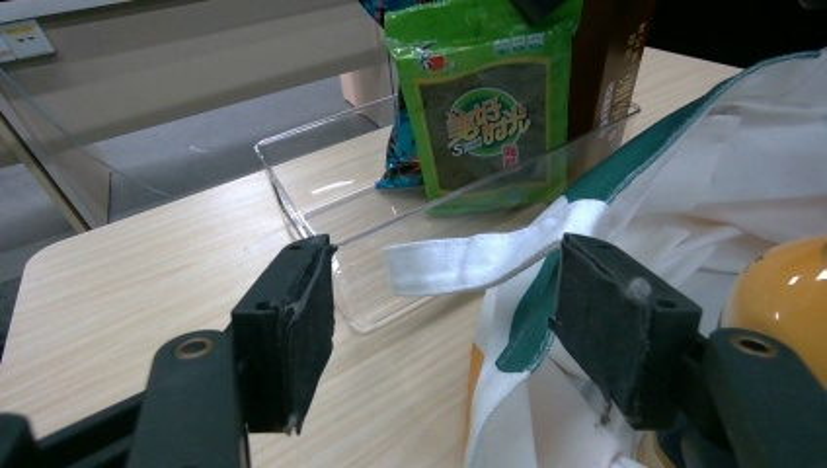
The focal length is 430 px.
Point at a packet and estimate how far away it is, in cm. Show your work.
Location: (482, 108)
Edges: (408, 106), (568, 106)
Apparent span = 568 - 408 = 160 px
True span ≈ 10.6 cm
Distance = focal length * true span / apparent span = 430 * 10.6 / 160 = 28.5 cm
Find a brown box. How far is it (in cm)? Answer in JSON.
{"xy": [605, 59], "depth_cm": 26.2}
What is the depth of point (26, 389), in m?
0.268
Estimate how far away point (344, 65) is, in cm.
155.2
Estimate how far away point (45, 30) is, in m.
1.093
